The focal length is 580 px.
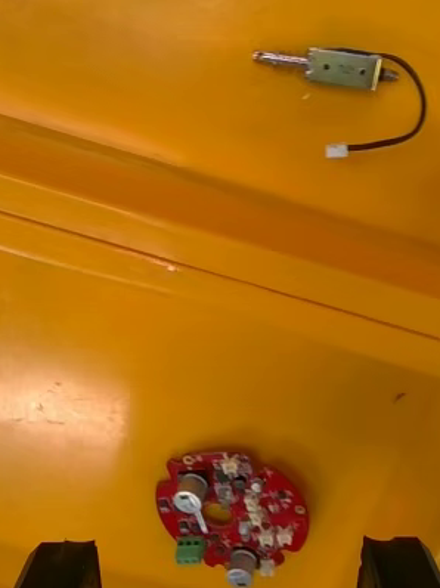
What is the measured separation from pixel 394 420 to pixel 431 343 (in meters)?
0.106

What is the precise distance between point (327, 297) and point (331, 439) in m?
0.134

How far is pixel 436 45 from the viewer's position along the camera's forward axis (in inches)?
9.56

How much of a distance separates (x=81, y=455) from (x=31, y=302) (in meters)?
0.100

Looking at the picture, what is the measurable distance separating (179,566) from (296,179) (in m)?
0.260

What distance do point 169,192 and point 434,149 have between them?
12.3 centimetres

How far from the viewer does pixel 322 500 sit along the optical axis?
1.135 ft

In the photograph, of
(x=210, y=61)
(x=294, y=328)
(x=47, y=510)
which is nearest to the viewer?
(x=294, y=328)

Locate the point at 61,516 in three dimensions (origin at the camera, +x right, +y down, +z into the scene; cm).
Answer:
(-9.9, 13.8, 36.4)

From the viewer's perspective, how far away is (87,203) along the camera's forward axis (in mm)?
215

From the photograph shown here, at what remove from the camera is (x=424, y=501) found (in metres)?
0.299

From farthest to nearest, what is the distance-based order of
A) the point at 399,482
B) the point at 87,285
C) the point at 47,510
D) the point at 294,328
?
the point at 47,510 > the point at 399,482 > the point at 87,285 > the point at 294,328

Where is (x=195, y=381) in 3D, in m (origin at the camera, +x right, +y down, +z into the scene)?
(-0.013, 0.048, 0.318)

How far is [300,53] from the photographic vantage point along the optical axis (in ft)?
0.813

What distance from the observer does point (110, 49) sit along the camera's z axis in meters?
0.252

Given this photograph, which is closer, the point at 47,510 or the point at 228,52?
the point at 228,52

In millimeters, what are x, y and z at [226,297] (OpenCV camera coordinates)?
(3, 1, 227)

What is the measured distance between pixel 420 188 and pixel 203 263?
11.7 centimetres

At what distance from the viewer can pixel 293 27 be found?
24.4 centimetres

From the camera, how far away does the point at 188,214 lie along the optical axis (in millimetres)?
229

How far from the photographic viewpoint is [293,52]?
248 millimetres

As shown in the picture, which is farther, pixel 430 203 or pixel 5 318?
pixel 5 318

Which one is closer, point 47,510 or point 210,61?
point 210,61
